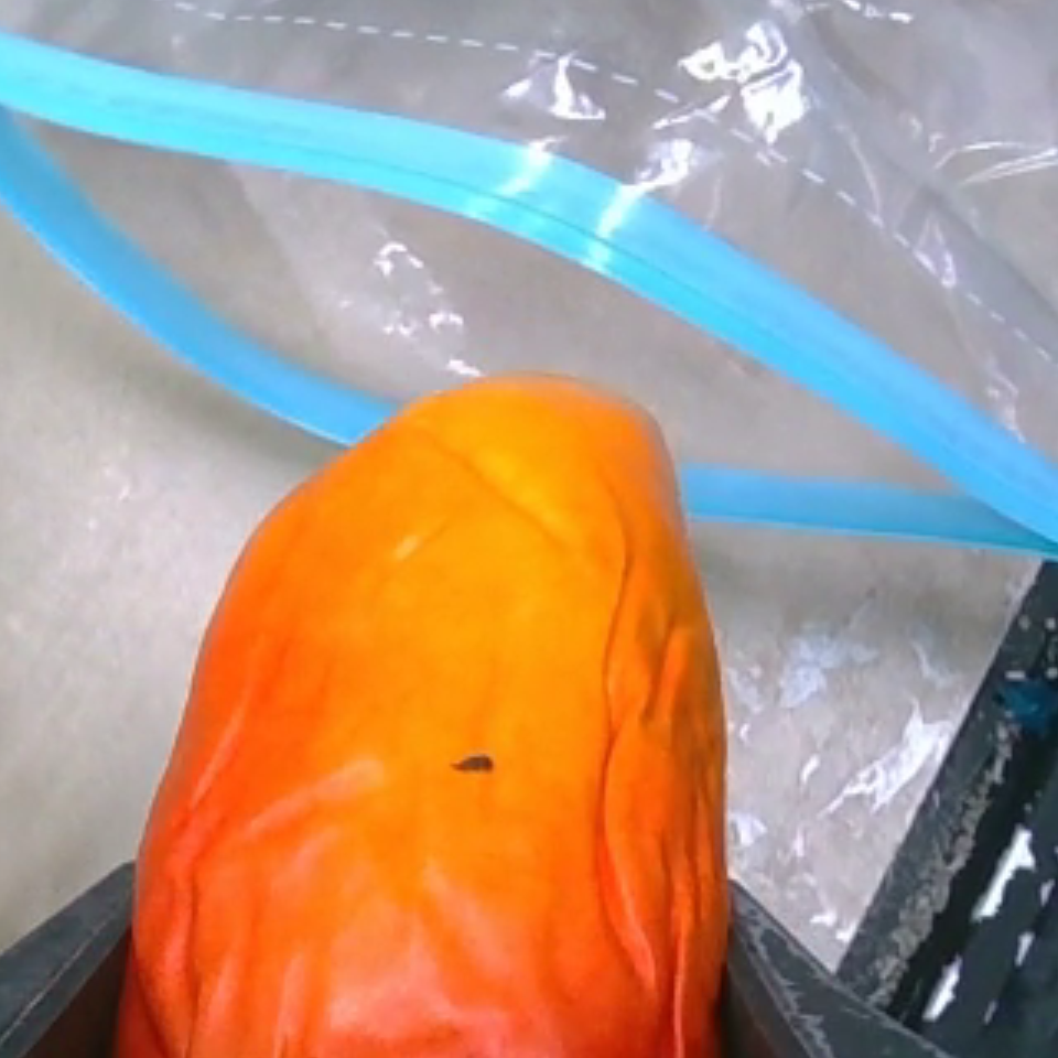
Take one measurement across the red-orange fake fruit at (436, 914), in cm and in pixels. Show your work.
Real size ≈ 4.7 cm
Edges: (138, 908), (726, 921)
Size in pixels = sqrt((726 - 138)^2 + (921 - 908)^2) = 588 px
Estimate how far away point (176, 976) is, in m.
0.108
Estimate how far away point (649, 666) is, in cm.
12.4
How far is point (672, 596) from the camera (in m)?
0.132
